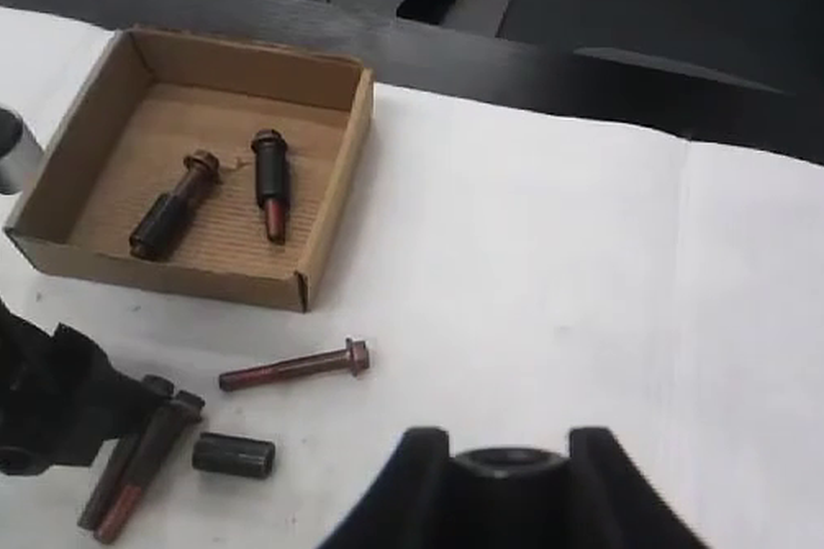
Is it the bolt at pixel <353, 358> or the cardboard box at pixel <167, 95> that's farther from the camera? Answer in a sentence.
It's the cardboard box.
Quick one: is the cardboard box at pixel <167, 95> under 36 cm wide? True or false?
true
Between the cardboard box at pixel <167, 95> and the bolt at pixel <353, 358>, how far is it? Roughly is fine. Tell me briefly.
Looks like 23 cm.
